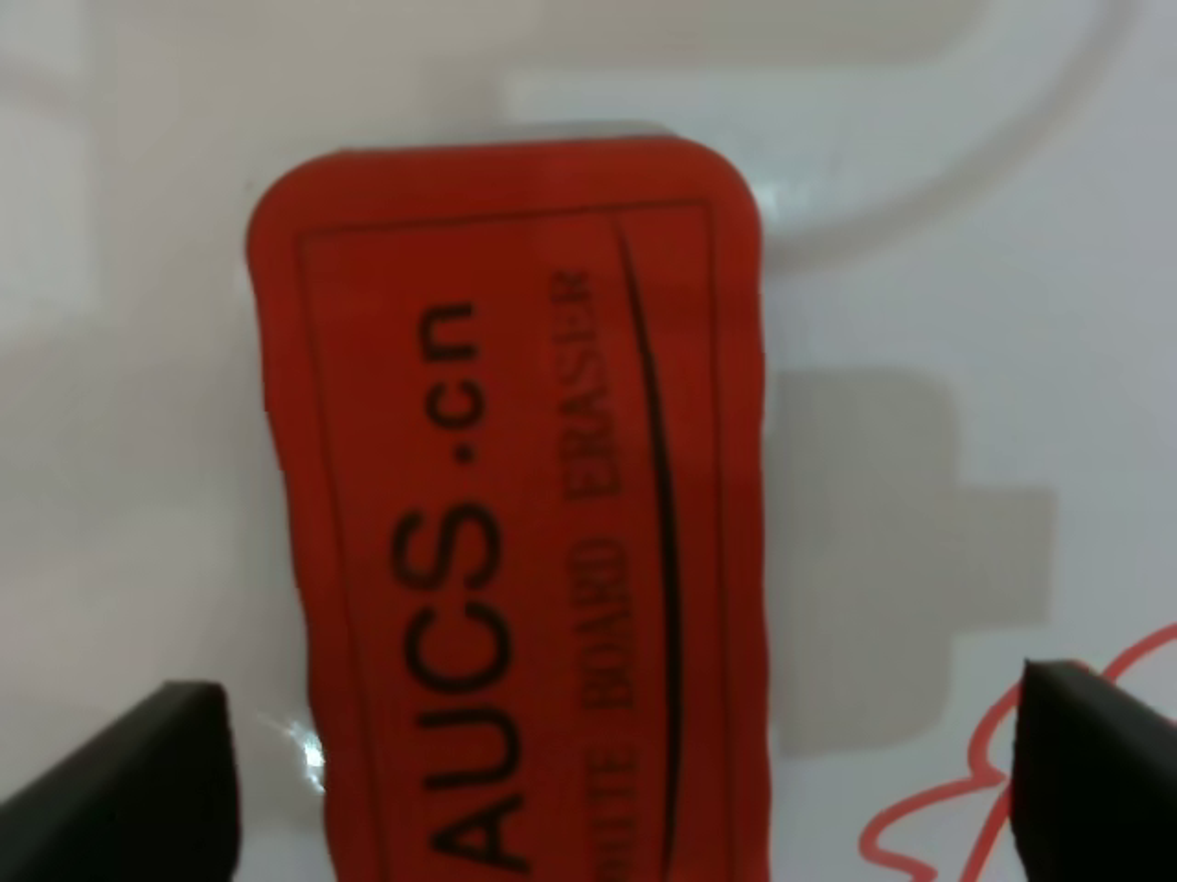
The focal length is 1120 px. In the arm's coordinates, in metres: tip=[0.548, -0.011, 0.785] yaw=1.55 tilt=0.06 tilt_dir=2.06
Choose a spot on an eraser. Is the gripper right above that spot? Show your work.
Eraser: pixel (506, 517)
Going straight down, the gripper lands at: (608, 677)
Error right in the picture: about -0.011 m
Error up in the picture: about 0.019 m
Picture right, in the arm's axes = (cos(yaw), sin(yaw)) = (cos(1.55), sin(1.55)) = (0.021, 1.000)
Picture up, in the arm's axes = (-sin(yaw), cos(yaw)) = (-1.000, 0.021)
Move = error right * picture right + error up * picture up = -0.011 * (0.021, 1.000) + 0.019 * (-1.000, 0.021) = (-0.019, -0.011) m
New position = tip + move = (0.548, -0.011) + (-0.019, -0.011) = (0.529, -0.022) m
Distance to move = sqrt((-0.019)^2 + (-0.011)^2) = 0.022 m
Lined up (within 0.02 m)? 0.022 >= 0.02, so no
